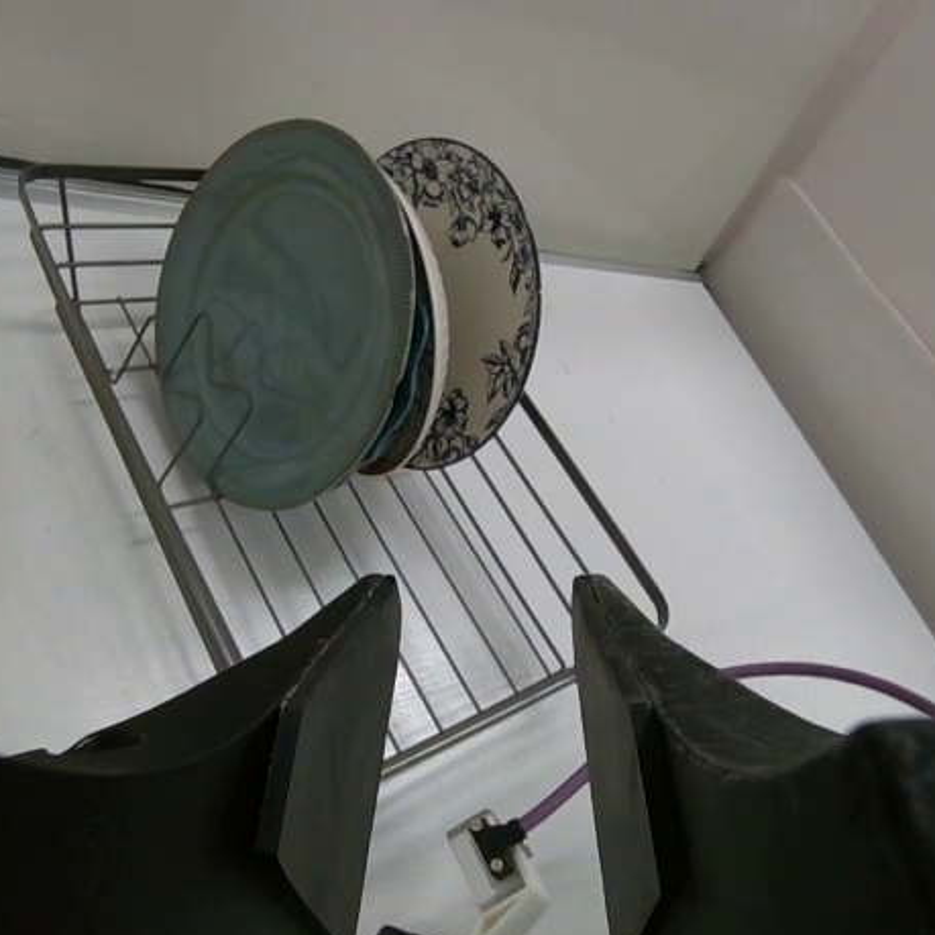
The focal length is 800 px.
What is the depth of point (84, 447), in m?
0.488
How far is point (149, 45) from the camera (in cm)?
57.0
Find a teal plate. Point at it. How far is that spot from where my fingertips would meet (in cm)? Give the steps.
Where the fingertips would meet: at (481, 587), depth ≈ 14.9 cm
Teal plate: at (284, 331), depth ≈ 46.3 cm
Ahead = object depth - fingertip depth = 46.3 - 14.9 = 31.4 cm
Right of the fingertips ≈ -12.7 cm
Down from the fingertips ≈ -11.5 cm
Distance = √(ahead² + right² + down²) = √(31.4² + (-12.7)² + (-11.5)²) = 35.8 cm
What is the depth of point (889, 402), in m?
0.867
